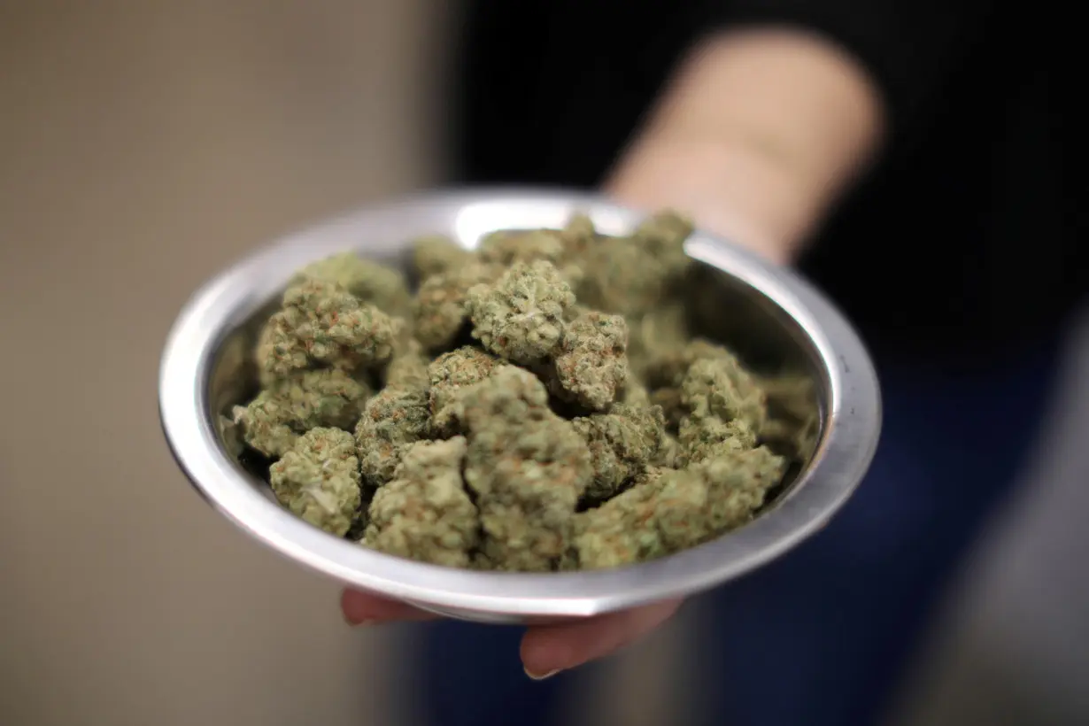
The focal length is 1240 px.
In the real world, how long is the trichome-covered bud at [676, 509]?
(a) 3 centimetres (b) 5 centimetres

(b) 5 centimetres

Let me know the depth of the trichome-covered bud at [676, 509].
(a) 26 centimetres (b) 63 centimetres (c) 40 centimetres (d) 17 centimetres

(a) 26 centimetres

